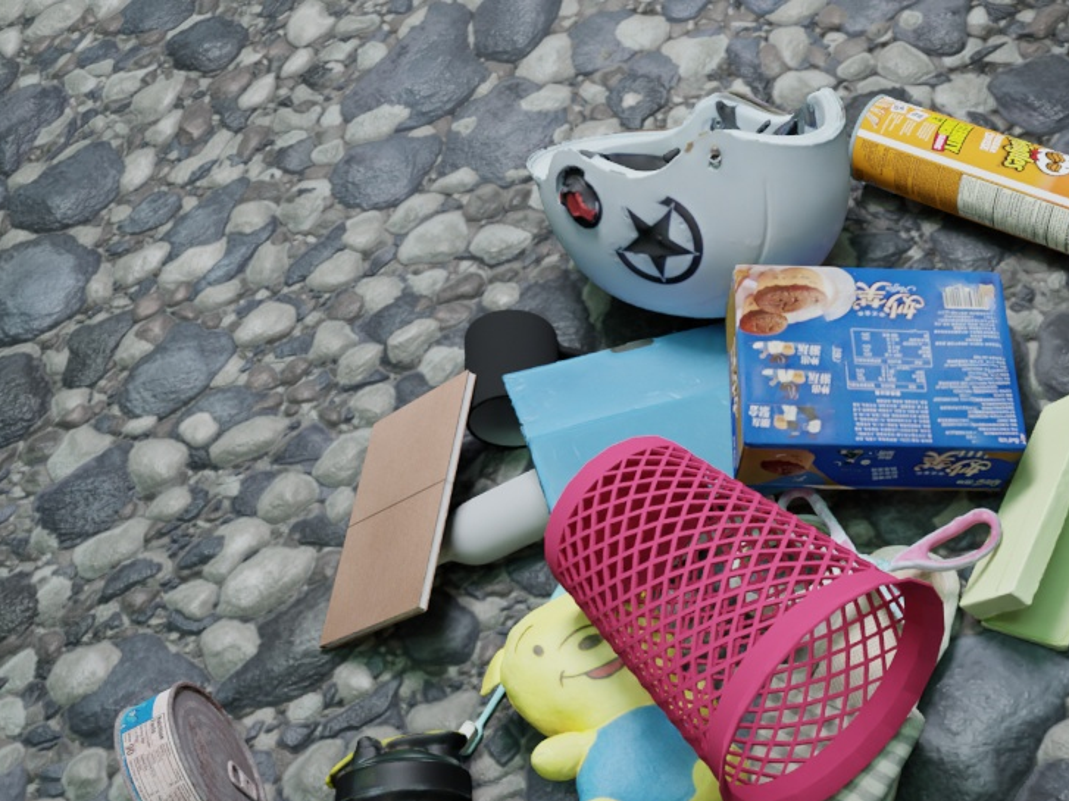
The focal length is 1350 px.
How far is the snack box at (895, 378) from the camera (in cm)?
99.9
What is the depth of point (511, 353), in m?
1.08
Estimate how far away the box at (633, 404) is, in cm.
103.8
